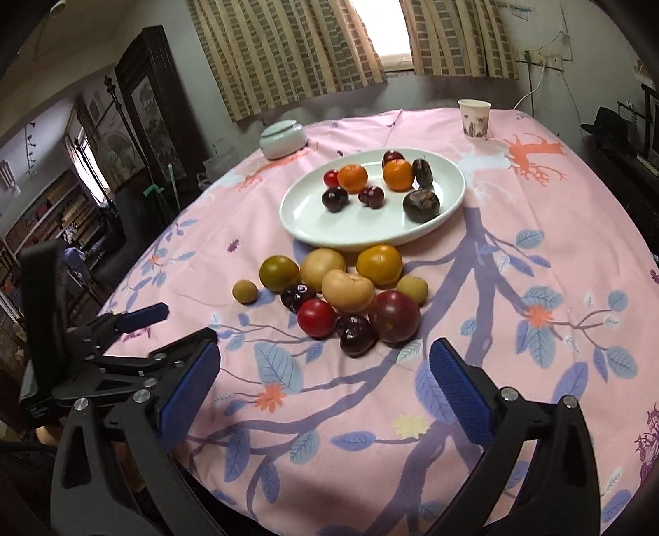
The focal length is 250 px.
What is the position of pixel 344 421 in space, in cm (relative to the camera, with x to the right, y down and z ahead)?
(1.2, 9.9, 14.4)

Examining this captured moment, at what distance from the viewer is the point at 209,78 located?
1151 millimetres

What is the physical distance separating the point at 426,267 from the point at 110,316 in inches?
12.32

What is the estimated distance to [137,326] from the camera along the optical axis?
0.188m

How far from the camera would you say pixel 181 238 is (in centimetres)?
46.5

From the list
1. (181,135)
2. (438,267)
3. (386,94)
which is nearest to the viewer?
(438,267)

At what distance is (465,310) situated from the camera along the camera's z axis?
0.620 feet

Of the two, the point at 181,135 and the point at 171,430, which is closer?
the point at 171,430

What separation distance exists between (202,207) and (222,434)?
527 mm

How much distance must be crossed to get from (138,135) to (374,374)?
7.420 ft

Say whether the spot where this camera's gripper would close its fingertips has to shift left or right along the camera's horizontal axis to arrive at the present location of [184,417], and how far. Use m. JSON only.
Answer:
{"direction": "left", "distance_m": 0.051}

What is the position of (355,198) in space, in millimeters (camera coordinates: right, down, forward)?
(42, -103, 357)

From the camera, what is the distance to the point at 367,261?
227 mm

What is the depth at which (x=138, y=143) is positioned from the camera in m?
1.440

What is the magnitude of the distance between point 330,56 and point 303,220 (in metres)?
1.027

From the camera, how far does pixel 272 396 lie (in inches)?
7.15

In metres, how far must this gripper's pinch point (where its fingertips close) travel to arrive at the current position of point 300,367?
0.085

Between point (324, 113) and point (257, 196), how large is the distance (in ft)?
3.234

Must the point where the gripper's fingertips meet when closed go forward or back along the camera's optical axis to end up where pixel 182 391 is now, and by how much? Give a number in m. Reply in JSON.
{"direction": "back", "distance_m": 0.059}

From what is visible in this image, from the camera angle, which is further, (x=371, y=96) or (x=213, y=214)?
(x=371, y=96)

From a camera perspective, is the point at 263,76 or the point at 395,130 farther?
the point at 263,76

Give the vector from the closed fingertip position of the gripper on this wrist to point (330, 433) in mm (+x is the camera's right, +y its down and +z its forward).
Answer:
(2, 68, 8)

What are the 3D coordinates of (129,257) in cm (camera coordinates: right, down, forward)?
(-166.5, -10.4, 167.7)

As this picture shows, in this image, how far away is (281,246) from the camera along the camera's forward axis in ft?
1.103

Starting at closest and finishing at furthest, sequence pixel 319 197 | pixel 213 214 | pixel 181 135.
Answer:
pixel 319 197
pixel 213 214
pixel 181 135

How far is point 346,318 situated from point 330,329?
17 millimetres

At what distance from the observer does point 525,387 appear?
0.406ft
